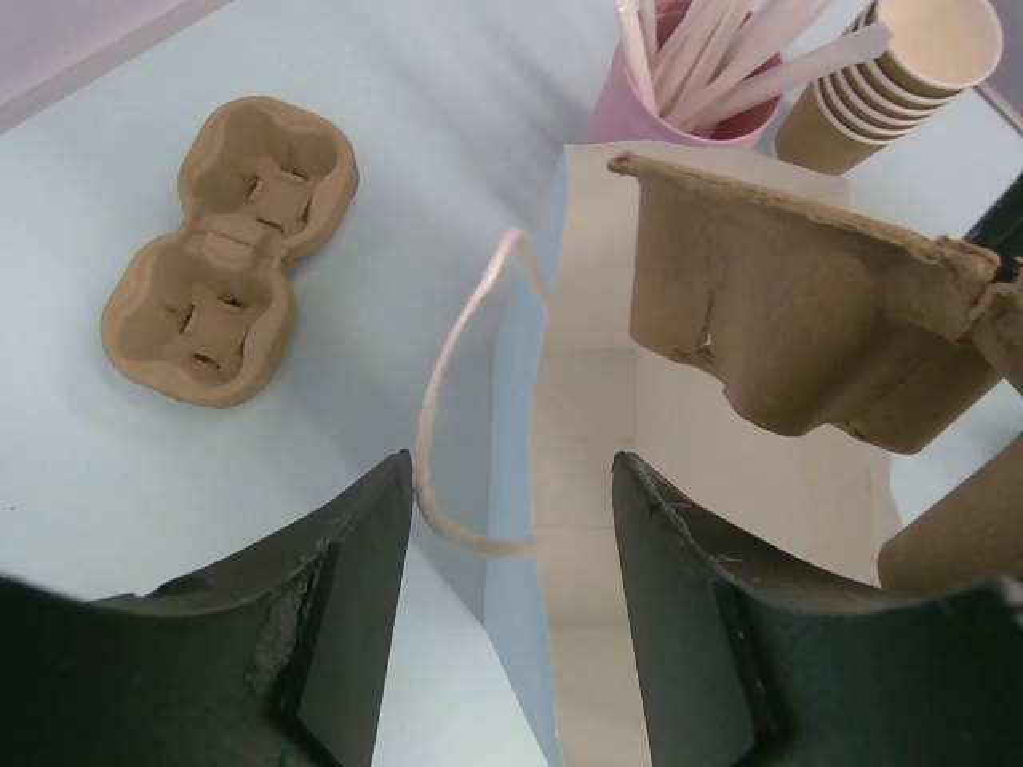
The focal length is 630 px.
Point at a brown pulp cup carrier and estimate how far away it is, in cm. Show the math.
Location: (197, 323)
Opposite edges: (163, 392), (304, 111)
Apparent size = sqrt((304 - 163)**2 + (392 - 111)**2) = 314 px
Physical size ~ 21.1 cm
Distance from the camera = focal length * physical size / apparent size = 630 * 21.1 / 314 = 42.3 cm
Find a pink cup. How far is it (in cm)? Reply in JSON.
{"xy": [619, 119], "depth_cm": 38.8}
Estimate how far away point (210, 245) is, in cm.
40.3
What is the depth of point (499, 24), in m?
0.537
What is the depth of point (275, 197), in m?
0.456
